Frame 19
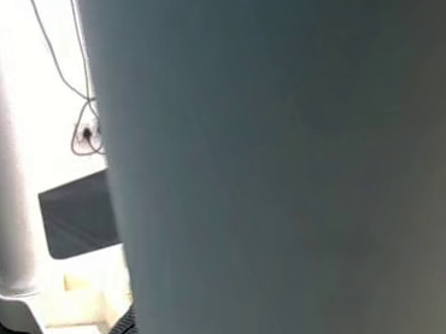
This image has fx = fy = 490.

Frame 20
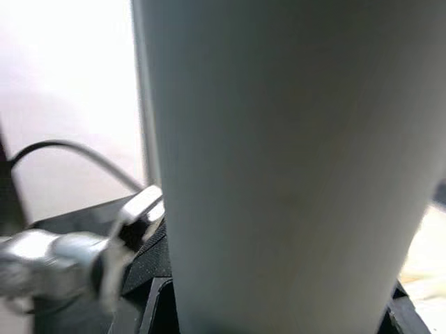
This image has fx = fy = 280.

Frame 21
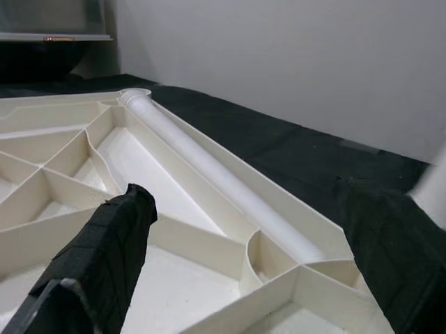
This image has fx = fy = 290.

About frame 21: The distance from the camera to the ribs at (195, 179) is 27.1 cm.
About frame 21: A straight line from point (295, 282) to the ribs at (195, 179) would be 13.5 cm long.
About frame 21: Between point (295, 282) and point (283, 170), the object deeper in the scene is point (283, 170).
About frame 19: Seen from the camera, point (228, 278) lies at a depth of 4.7 cm.
